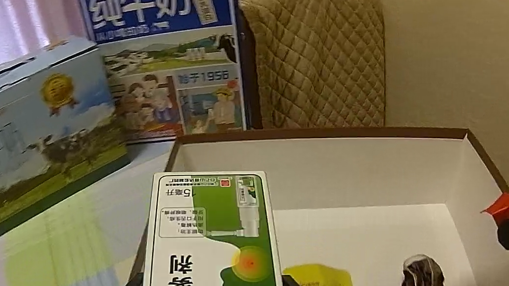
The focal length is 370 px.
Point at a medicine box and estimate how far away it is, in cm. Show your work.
Pixel: (215, 273)
Edges: (145, 274), (282, 283)
Size in the image = √((282 − 145)² + (283 − 274)²) = 137 px
Physical size ≈ 4.8 cm
Depth = focal length × physical size / size in the image = 370 × 4.8 / 137 = 13.0 cm
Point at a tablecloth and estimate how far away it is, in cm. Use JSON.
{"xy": [37, 268], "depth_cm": 43.0}
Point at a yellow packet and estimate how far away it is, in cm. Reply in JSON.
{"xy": [321, 281], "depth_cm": 34.1}
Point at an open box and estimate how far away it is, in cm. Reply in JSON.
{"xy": [321, 156], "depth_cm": 39.3}
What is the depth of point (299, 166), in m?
0.406
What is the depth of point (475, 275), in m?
0.329
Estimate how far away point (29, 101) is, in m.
0.422
